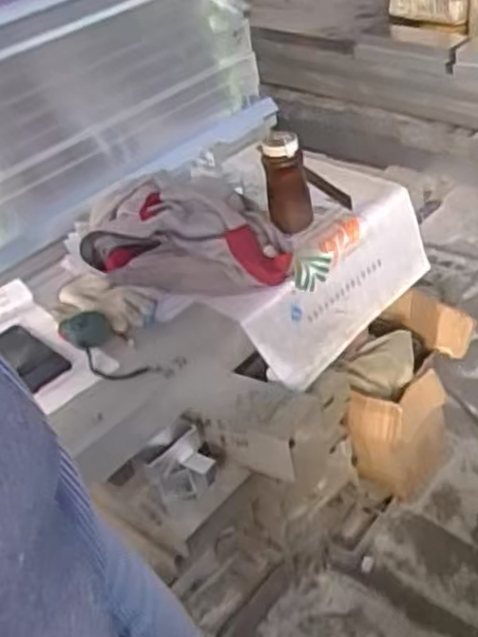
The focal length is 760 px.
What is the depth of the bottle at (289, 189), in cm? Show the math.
Edge pixels: (275, 131), (294, 235)
Physical size: about 19.3 cm
Size in pixels = sqrt((294 - 275)^2 + (235 - 131)^2) = 106 px
Distance from the camera = focal length * physical size / size in pixels = 760 * 19.3 / 106 = 138.4 cm
